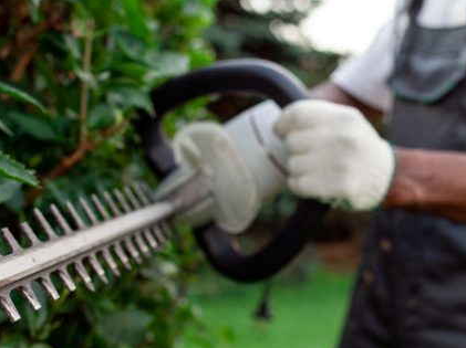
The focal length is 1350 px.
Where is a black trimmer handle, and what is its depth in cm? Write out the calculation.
Location: (165, 161)
Edges: (205, 69), (269, 276)
Size in the image = √((269 − 205)² + (276 − 69)²) = 217 px
Actual size ≈ 22.2 cm
Depth = focal length × actual size / size in the image = 1350 × 22.2 / 217 = 138.1 cm
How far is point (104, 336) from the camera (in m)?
1.280
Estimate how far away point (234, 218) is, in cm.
140.6
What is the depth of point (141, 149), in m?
1.443
